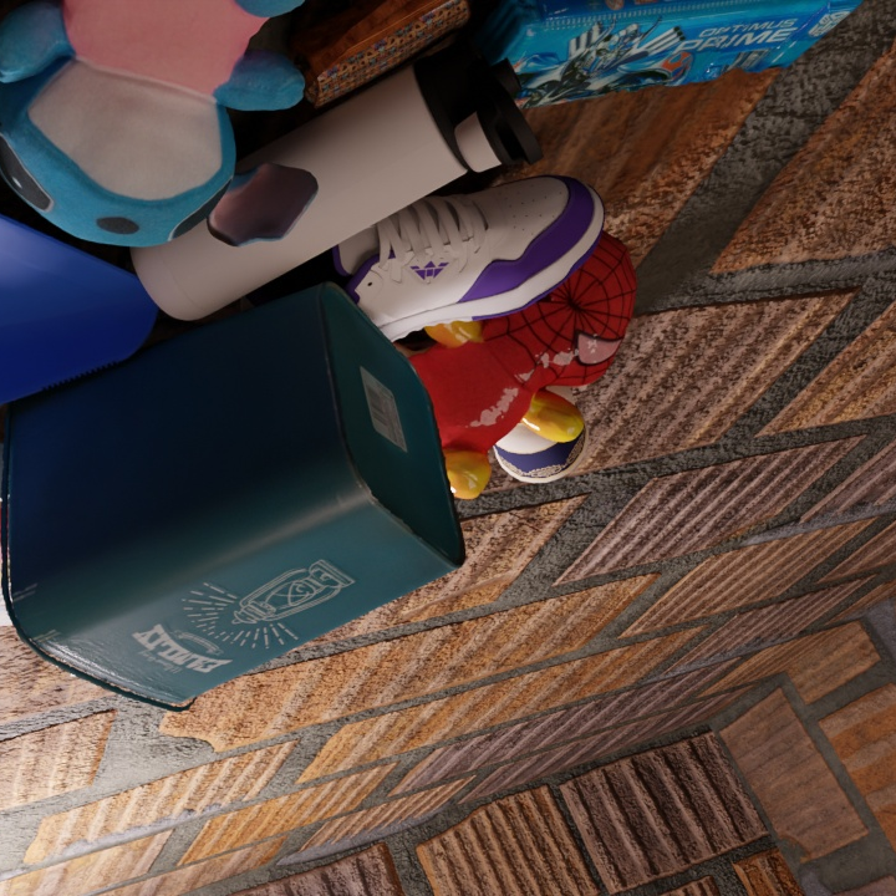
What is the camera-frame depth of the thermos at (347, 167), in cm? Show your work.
Edges: (134, 268), (517, 88)
Real size parallel to the image plane ≈ 23.0 cm
Apparent size = √((517 - 134)² + (268 - 88)²) = 423 px
Focal length ≈ 1140 px
Depth = focal length · real size / apparent size = 1140 · 23.0 / 423 = 62.0 cm
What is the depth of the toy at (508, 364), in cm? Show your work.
Edges: (435, 422), (636, 294)
Real size parallel to the image plane ≈ 17.3 cm
Apparent size = √((636 - 435)² + (422 - 294)²) = 238 px
Depth = focal length · real size / apparent size = 1140 · 17.3 / 238 = 82.9 cm
